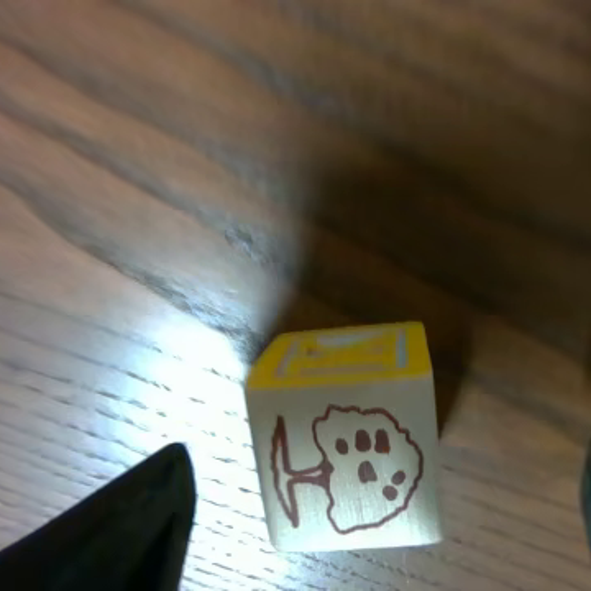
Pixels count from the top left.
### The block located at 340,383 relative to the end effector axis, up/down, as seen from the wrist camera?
up by 0.023 meters

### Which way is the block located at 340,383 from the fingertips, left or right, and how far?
left by 0.006 meters

